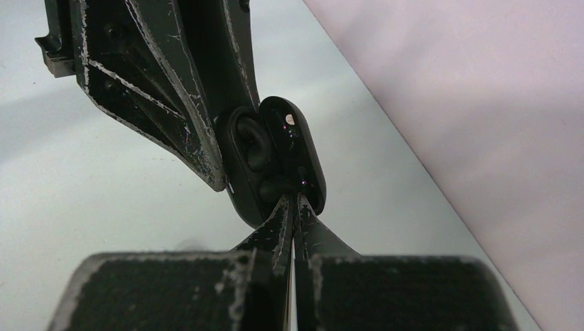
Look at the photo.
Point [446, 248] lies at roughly 21 inches from the camera.
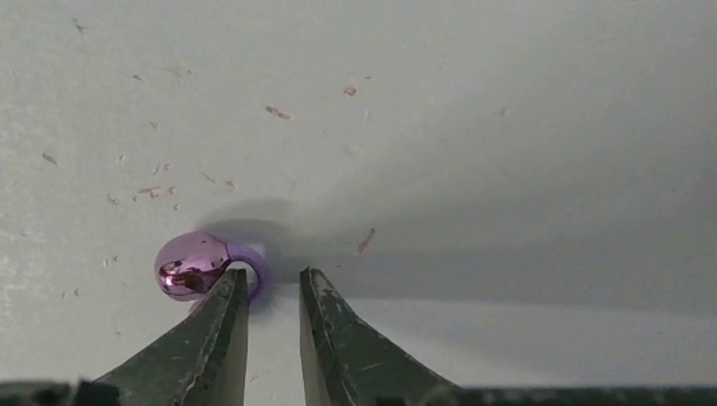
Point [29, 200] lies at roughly 6 inches from the camera.
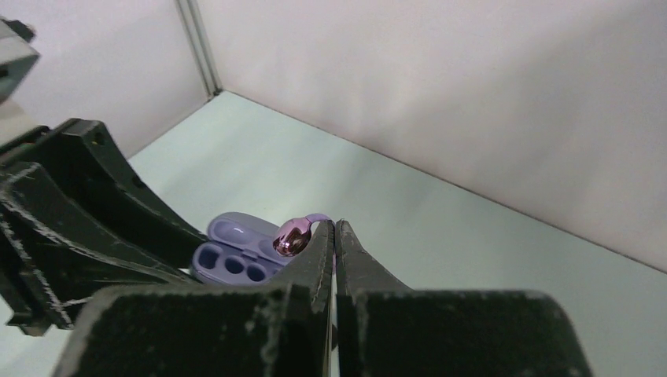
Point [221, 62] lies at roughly 30 inches from the camera.
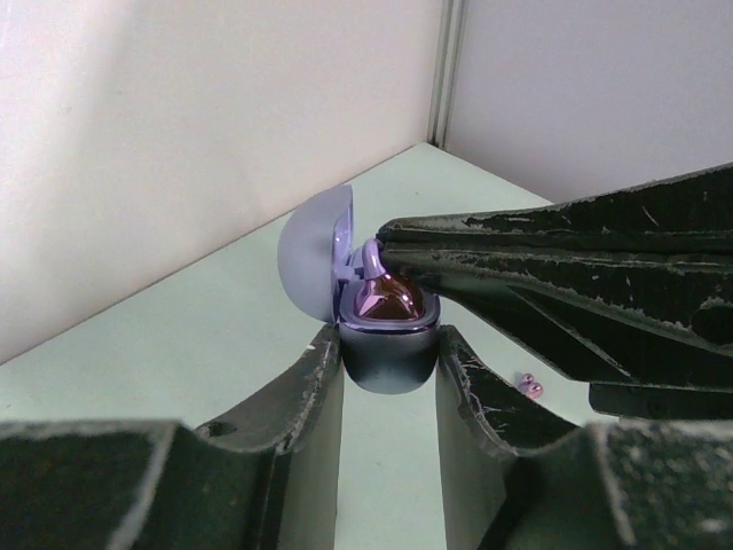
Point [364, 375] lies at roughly 4 inches from the camera.
